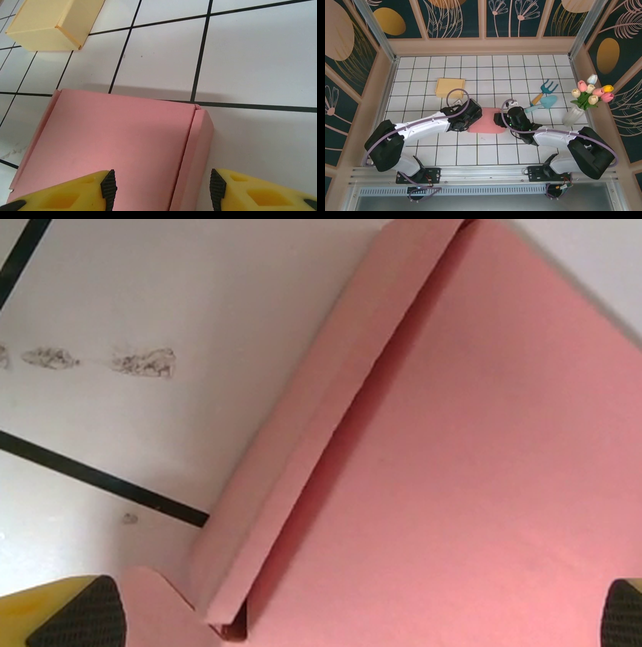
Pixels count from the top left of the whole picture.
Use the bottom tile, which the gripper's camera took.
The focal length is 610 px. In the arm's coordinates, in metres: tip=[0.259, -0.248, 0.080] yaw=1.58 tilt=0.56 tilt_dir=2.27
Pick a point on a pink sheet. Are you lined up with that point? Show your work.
Pink sheet: at (510, 504)
Going straight down, the gripper lands at: (297, 541)
Offset right in the image: about 0.052 m
Offset up in the image: about 0.001 m
Image right, in the arm's axes = (cos(yaw), sin(yaw)) = (cos(1.58), sin(1.58)) = (-0.009, 1.000)
Image up, in the arm's axes = (-sin(yaw), cos(yaw)) = (-1.000, -0.009)
Move = offset right * image right + offset up * image up = 0.052 * (-0.009, 1.000) + 0.001 * (-1.000, -0.009) = (-0.001, 0.052) m
New position = tip + move = (0.259, -0.248) + (-0.001, 0.052) = (0.258, -0.196) m
Distance to move = sqrt((-0.001)^2 + 0.052^2) = 0.052 m
Lined up (within 0.02 m)? 0.052 >= 0.02, so no
